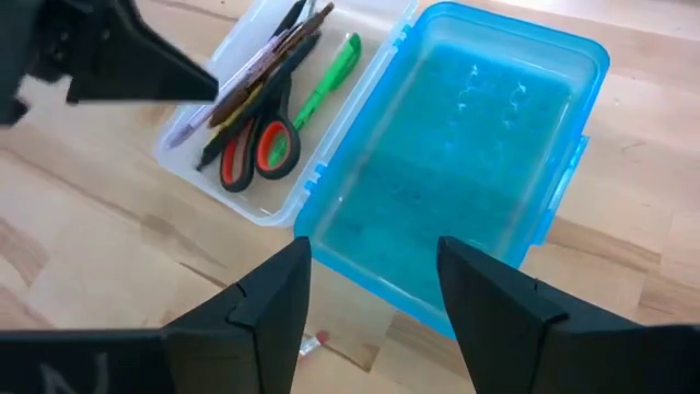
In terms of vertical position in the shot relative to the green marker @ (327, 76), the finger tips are further down.
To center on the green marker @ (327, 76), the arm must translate left.
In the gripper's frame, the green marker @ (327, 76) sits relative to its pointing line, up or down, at 4.7 cm up.
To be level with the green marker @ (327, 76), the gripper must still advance 21.3 cm.
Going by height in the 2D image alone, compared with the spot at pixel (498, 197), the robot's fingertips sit lower.
